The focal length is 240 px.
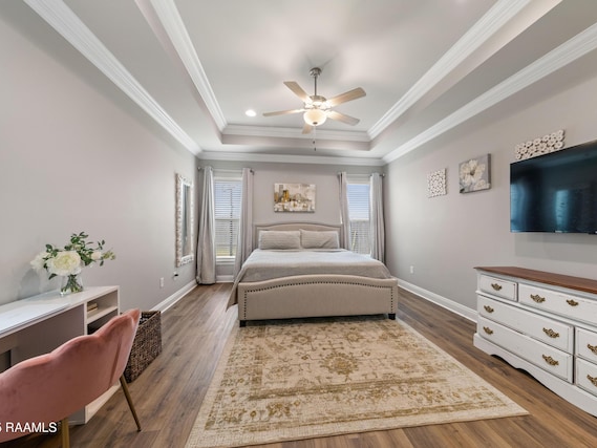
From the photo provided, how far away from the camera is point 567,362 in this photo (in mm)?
1585

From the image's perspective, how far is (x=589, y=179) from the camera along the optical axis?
68.8 inches

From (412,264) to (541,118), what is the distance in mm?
2587

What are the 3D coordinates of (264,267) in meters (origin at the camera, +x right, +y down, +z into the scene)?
(-0.38, 0.49, 2.77)

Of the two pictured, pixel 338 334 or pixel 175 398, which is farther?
pixel 338 334

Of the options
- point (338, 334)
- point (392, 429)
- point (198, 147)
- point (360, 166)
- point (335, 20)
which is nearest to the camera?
point (392, 429)

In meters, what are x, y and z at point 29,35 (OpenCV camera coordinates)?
(-1.63, -1.14, 1.48)

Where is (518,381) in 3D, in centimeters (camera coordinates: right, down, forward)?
(162, 116, 179)

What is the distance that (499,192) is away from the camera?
2568 mm

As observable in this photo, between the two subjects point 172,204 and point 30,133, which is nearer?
point 30,133

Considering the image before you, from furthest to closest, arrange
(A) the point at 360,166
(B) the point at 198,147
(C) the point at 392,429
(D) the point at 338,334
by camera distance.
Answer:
(A) the point at 360,166, (B) the point at 198,147, (D) the point at 338,334, (C) the point at 392,429

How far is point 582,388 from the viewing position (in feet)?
4.96

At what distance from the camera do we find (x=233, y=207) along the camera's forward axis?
5.05 m

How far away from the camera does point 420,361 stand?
202cm

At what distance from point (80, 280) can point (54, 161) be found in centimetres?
82

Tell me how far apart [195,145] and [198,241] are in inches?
70.1

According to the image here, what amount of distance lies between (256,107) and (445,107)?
2.43m

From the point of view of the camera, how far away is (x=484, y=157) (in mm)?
2715

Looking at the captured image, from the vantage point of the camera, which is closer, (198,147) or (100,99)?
(100,99)

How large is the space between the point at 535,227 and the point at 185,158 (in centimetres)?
456

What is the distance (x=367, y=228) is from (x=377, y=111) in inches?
95.5

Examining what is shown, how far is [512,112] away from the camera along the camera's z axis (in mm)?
2416

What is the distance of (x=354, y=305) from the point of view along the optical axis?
9.30 ft
